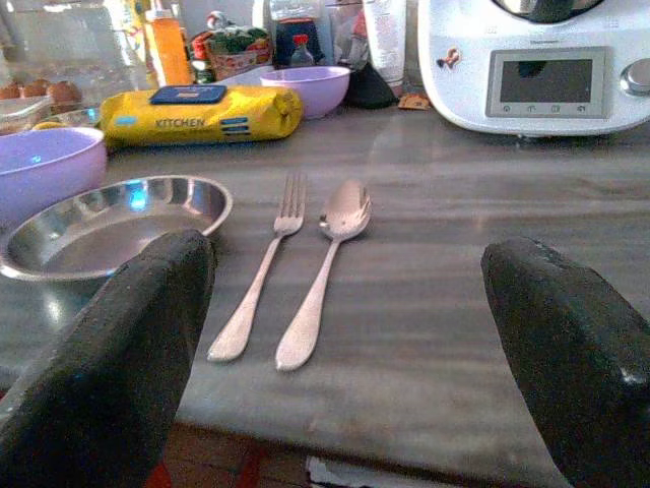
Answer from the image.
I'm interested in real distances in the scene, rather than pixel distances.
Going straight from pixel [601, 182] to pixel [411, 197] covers 17.1 cm.
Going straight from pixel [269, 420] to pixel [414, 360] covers 7.5 cm.
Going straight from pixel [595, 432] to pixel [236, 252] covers 26.3 cm.
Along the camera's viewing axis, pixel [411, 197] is 36.5 cm out.
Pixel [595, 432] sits 6.2 cm from the camera.
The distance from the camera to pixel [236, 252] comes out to 30.3 cm.
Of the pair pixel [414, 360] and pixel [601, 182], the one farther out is pixel [601, 182].
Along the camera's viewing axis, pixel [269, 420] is 18.6 cm out.
